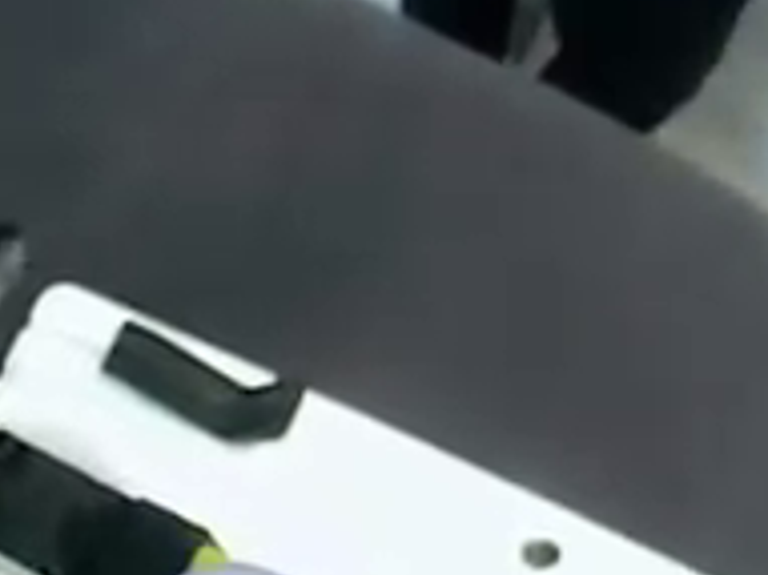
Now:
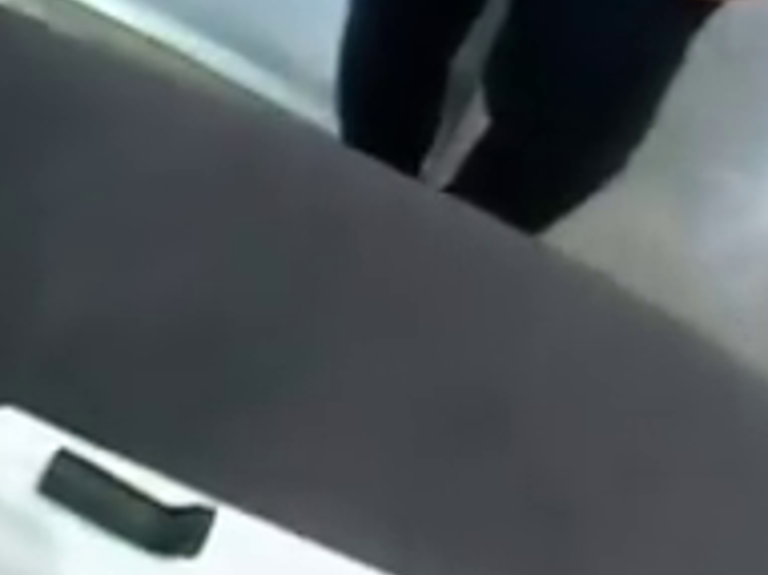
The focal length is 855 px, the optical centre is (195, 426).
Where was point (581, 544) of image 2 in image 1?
[686, 450]
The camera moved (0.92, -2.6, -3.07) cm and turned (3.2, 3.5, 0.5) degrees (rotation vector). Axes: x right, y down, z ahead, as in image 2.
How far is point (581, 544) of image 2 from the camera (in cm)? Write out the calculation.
Match in image 1: (686, 450)
Lens distortion: too large to triangulate
Depth: about 33.0 cm
